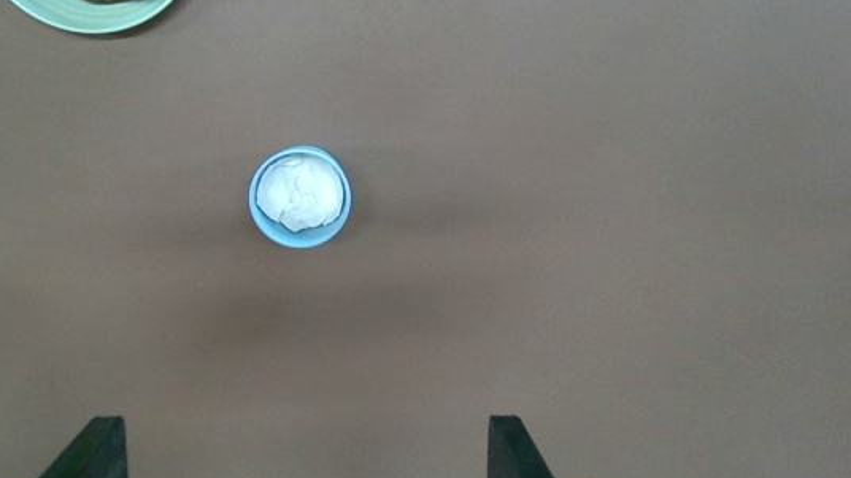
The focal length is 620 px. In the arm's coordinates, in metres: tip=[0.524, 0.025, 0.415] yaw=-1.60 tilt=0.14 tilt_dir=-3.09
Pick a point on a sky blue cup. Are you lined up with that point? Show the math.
Sky blue cup: at (305, 239)
Spot straight below the gripper: (330, 177)
Error right in the image ≈ -0.021 m
Error up in the image ≈ -0.048 m
Image right, in the arm's axes = (cos(yaw), sin(yaw)) = (cos(-1.60), sin(-1.60)) = (-0.029, -1.000)
Image up, in the arm's axes = (-sin(yaw), cos(yaw)) = (1.000, -0.029)
Move = error right · image right + error up · image up = -0.021 · (-0.029, -1.000) + (-0.048) · (1.000, -0.029) = (-0.047, 0.022) m
New position = tip + move = (0.524, 0.025) + (-0.047, 0.022) = (0.477, 0.047) m
Length of the move = √((-0.047)² + 0.022²) = 0.052 m
Lined up (within 0.02 m)? 0.052 ≥ 0.02, so no
